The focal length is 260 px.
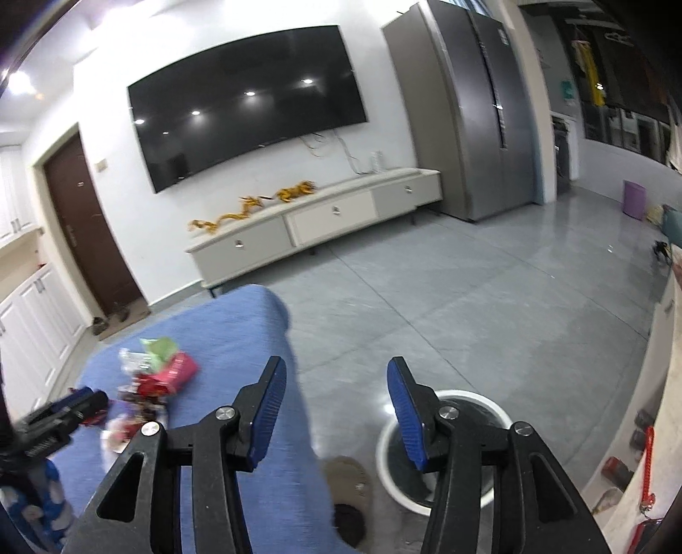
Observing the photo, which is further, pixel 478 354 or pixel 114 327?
pixel 114 327

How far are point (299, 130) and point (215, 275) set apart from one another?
1.107 meters

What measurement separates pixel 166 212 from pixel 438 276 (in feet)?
5.765

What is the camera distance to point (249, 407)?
0.084m

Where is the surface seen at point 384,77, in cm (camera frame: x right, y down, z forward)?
(37.1, -172.1, 149.4)

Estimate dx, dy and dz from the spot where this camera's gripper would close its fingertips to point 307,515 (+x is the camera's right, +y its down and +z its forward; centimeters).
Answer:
(-2.7, 15.7, 4.1)

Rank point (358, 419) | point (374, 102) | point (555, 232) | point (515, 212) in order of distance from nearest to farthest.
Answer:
point (358, 419) → point (555, 232) → point (374, 102) → point (515, 212)

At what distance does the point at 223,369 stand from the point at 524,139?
2.457 m

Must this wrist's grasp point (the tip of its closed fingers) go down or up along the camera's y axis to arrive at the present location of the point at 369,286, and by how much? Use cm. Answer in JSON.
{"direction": "up", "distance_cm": 8.8}

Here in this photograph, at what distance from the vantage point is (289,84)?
128.7 centimetres

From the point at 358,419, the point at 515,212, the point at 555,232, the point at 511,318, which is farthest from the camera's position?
the point at 515,212

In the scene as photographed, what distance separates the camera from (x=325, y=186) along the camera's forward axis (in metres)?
1.771

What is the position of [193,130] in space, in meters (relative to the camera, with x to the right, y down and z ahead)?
(-0.912, -1.054, 1.226)

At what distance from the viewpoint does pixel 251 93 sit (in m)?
1.241

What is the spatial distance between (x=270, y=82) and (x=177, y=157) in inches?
30.45

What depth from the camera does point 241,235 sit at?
1.468 m

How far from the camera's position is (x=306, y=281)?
1524 millimetres

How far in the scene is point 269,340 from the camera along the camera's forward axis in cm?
38.9

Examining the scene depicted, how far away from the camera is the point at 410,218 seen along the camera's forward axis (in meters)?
1.999

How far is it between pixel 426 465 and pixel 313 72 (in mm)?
2002

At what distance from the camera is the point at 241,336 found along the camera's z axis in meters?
0.404

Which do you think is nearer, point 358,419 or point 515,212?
point 358,419

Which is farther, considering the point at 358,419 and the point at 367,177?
the point at 367,177

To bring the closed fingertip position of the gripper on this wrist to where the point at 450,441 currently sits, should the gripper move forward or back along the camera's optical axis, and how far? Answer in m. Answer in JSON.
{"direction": "back", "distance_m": 0.061}

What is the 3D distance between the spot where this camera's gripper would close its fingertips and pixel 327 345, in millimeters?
923

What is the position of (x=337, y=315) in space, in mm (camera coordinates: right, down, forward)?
(3, 84, 1191)

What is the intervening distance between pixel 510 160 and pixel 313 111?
1511mm
